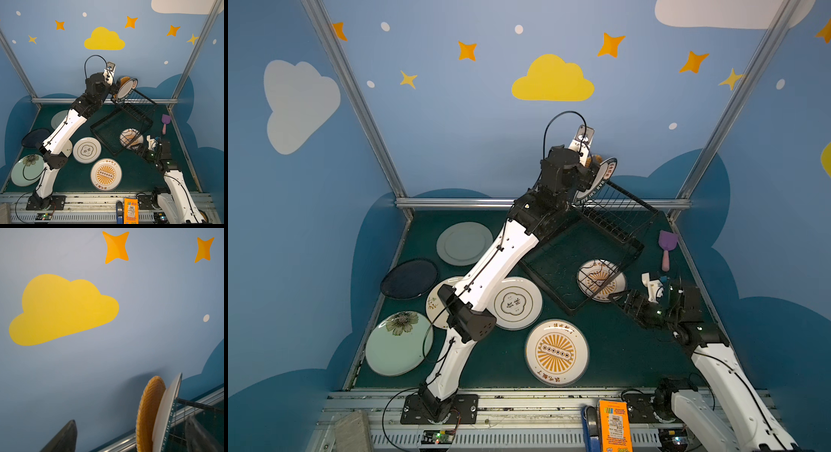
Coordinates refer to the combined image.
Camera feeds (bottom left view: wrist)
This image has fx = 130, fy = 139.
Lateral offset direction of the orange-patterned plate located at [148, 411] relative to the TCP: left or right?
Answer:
right
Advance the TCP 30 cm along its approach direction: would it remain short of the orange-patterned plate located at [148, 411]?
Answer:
no
